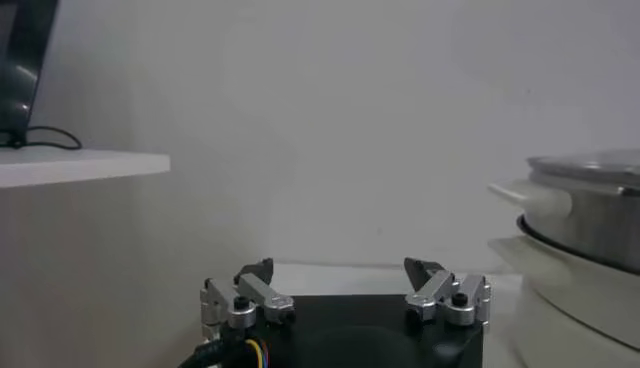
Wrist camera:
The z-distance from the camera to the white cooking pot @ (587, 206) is 27 centimeters.
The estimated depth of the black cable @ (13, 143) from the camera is 42 centimeters.
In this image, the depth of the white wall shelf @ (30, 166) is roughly 27 centimeters.
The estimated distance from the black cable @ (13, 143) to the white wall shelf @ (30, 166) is 22 centimeters.
